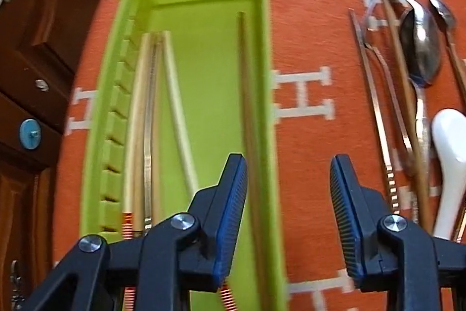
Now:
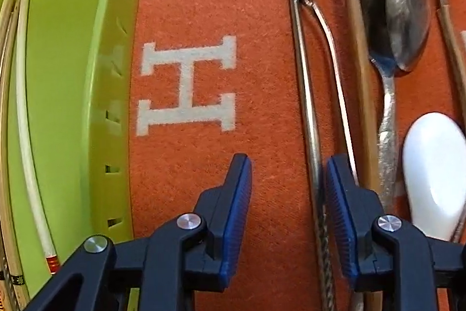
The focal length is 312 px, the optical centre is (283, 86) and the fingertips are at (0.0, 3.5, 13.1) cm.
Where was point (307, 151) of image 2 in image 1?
[378, 130]
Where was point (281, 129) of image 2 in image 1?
[361, 118]
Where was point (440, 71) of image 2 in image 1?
[451, 84]
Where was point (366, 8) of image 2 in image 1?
[404, 48]
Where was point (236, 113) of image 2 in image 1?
[334, 109]
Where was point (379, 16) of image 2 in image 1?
[412, 53]
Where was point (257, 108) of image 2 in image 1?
[346, 106]
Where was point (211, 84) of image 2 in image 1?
[317, 93]
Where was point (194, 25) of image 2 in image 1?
[301, 60]
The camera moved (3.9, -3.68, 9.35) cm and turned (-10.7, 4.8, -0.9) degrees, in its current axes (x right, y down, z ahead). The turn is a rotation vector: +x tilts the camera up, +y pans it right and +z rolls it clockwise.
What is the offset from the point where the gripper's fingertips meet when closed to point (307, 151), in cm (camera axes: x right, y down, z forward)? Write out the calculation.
In image 1: (378, 130)
Lens distortion: small
With the camera's turn undone = (378, 130) rotated by (10.7, -4.8, 0.9) degrees = (349, 72)
Shift in y = 72 - 151 = -79 px
Pixels from centre = 72 - 86 = -14 px
Depth = (focal length × move down - pixels from centre × move ahead) / shift = (312 × (-3.68) - (-14) × 9.35) / (-79) = (-1148.16 - (-130.9)) / (-79) = -1017.26 / (-79) = 12.9 cm
Right of the camera = (x - centre x) × depth / focal length = (307 - 283) × 12.9 / 312 = 1.0 cm
Down from the camera = (y - centre y) × depth / focal length = (151 - 86) × 12.9 / 312 = 2.7 cm
From the fingertips = (right, down, depth) - fingertips = (1.0, 2.7, 12.9) - (0.0, 3.5, 13.1) = (1.0, -0.8, -0.2) cm
Would the fingertips close on that exact spot? yes
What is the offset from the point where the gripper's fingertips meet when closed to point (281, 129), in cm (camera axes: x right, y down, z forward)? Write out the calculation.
In image 1: (361, 118)
Lens distortion: small
With the camera's turn undone = (361, 118) rotated by (10.7, -4.8, 0.9) degrees = (333, 60)
Shift in y = 60 - 129 = -69 px
Pixels from centre = 60 - 86 = -26 px
Depth = (focal length × move down - pixels from centre × move ahead) / shift = (312 × (-3.68) - (-26) × 9.35) / (-69) = (-1148.16 - (-243.1)) / (-69) = -905.06 / (-69) = 13.1 cm
Right of the camera = (x - centre x) × depth / focal length = (281 - 283) × 13.1 / 312 = -0.1 cm
Down from the camera = (y - centre y) × depth / focal length = (129 - 86) × 13.1 / 312 = 1.8 cm
From the fingertips = (right, down, depth) - fingertips = (-0.1, 1.8, 13.1) - (0.0, 3.5, 13.1) = (-0.1, -1.7, 0.0) cm
Would the fingertips close on that exact spot? maybe
